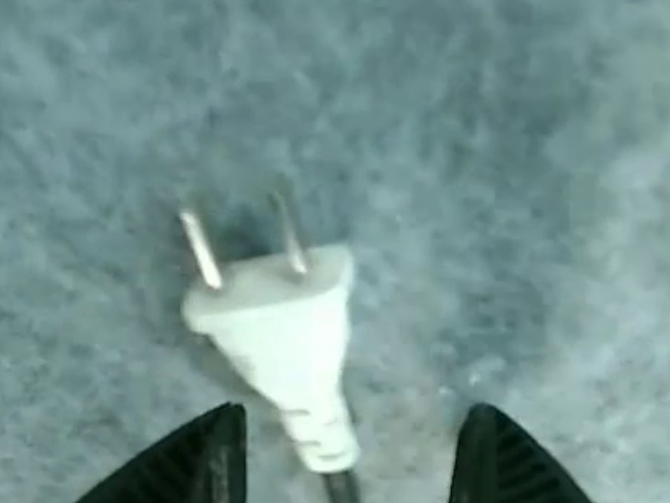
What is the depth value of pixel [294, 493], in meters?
About 0.132 meters
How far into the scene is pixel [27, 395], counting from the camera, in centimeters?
About 12.3 centimeters
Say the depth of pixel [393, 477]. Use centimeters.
About 13.0 centimeters
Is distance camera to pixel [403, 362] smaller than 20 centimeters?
Yes
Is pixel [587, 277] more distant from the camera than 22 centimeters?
No
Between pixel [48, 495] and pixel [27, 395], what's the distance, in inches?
About 0.9 inches
